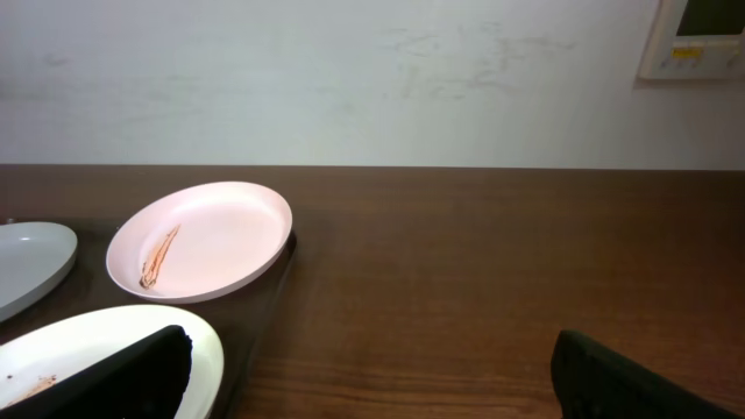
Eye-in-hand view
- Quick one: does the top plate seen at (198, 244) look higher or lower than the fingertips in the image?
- The top plate seen at (198, 244) is higher in the image.
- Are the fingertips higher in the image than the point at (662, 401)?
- Yes.
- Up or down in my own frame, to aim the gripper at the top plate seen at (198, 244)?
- The gripper should go down.
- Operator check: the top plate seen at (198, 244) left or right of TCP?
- The top plate seen at (198, 244)? left.
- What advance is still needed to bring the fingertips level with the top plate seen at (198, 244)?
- The top plate seen at (198, 244): 29.0 cm.
